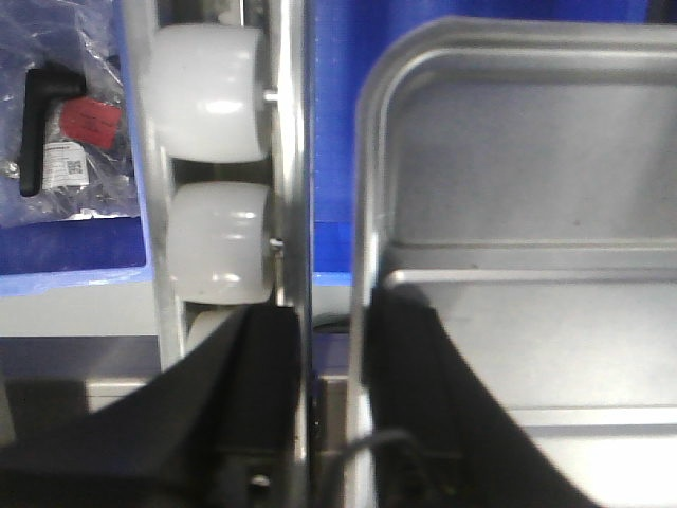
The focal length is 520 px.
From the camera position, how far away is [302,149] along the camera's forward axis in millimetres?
128

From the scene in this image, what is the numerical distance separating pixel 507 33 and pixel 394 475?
0.262 ft

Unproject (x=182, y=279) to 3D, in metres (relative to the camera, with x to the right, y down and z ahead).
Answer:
(-0.035, 0.012, 0.126)

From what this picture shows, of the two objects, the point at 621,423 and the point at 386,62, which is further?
the point at 621,423

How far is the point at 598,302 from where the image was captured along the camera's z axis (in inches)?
4.85

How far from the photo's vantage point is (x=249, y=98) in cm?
11.5

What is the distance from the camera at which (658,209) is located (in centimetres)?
11.7

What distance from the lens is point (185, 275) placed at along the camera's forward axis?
0.125 meters

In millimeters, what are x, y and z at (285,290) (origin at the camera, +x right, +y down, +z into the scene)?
(-11, 16, 138)

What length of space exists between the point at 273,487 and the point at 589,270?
0.086 meters

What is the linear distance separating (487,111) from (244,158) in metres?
0.055

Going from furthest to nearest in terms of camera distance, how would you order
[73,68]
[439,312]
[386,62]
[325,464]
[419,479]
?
[73,68] > [325,464] > [439,312] > [386,62] > [419,479]

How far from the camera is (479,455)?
69 millimetres

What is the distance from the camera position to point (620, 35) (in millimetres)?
100

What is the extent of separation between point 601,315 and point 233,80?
0.331ft

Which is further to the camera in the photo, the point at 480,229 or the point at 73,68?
the point at 73,68

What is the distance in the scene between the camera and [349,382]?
11.2 centimetres

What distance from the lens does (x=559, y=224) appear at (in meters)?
0.118

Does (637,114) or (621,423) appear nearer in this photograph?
(637,114)

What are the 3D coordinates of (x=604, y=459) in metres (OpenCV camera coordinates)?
(0.074, 0.061, 0.139)

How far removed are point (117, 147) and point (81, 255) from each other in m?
0.129

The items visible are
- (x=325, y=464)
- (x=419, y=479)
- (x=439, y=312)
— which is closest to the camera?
(x=419, y=479)

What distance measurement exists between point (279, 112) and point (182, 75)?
0.024 meters
